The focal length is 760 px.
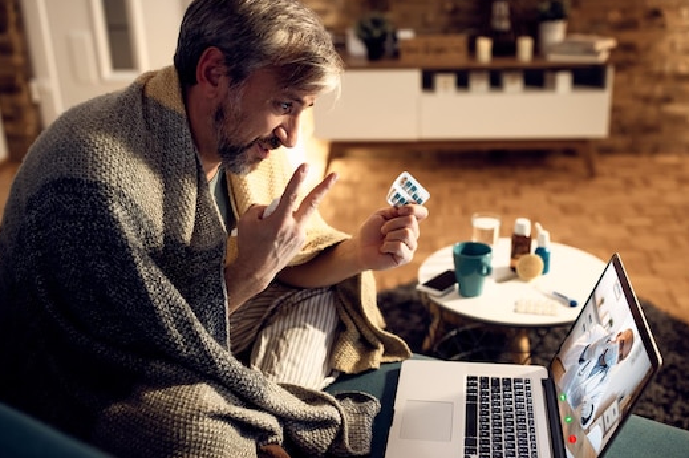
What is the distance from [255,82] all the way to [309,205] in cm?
22

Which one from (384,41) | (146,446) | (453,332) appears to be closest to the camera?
(146,446)

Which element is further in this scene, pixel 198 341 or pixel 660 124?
pixel 660 124

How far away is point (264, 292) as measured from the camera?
163 centimetres

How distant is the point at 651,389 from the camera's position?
2044 millimetres

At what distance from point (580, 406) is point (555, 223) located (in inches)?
85.6

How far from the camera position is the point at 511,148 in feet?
12.5

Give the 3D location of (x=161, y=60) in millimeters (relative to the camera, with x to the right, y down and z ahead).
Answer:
(-976, -897, 4071)

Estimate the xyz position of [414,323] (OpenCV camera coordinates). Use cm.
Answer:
(22, 30, 238)

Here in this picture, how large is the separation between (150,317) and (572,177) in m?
3.09

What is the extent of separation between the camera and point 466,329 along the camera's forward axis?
2375 millimetres

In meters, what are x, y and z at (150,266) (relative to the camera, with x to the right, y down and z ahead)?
(-0.29, 0.06, 1.13)

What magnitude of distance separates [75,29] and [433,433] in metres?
3.46

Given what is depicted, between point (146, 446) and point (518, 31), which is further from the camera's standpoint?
point (518, 31)

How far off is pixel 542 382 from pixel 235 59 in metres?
0.79

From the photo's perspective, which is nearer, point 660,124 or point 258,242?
point 258,242

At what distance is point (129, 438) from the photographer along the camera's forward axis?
112 cm

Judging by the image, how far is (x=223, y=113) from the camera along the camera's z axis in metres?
1.27

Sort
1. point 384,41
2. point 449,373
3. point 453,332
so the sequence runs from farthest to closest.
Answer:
point 384,41
point 453,332
point 449,373

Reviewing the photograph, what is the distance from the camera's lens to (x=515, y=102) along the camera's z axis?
3694mm

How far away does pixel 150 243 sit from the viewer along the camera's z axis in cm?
118

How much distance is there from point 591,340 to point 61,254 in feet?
2.78

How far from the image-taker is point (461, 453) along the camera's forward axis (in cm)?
122
